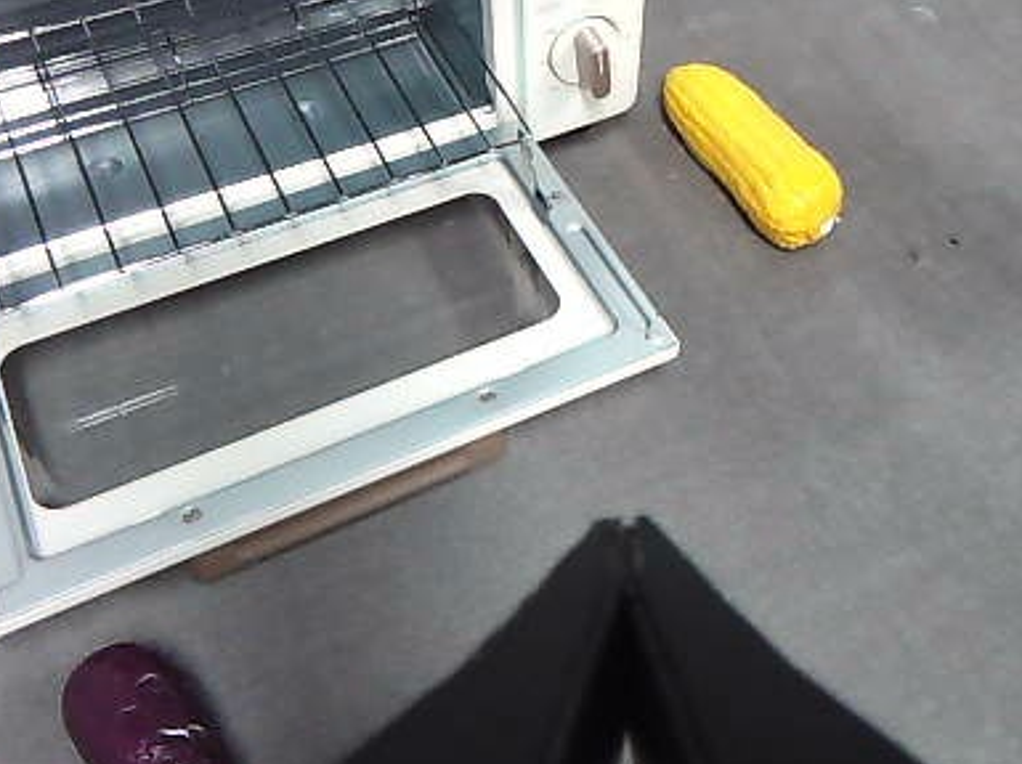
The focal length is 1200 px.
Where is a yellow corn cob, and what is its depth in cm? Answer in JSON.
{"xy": [755, 155], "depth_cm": 59.5}
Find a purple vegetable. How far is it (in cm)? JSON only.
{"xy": [147, 720], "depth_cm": 41.8}
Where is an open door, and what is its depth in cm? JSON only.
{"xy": [288, 354], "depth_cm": 55.8}
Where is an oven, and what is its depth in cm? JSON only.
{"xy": [208, 75], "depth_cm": 61.8}
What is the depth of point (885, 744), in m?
0.084
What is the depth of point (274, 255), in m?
0.544
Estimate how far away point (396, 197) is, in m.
0.564
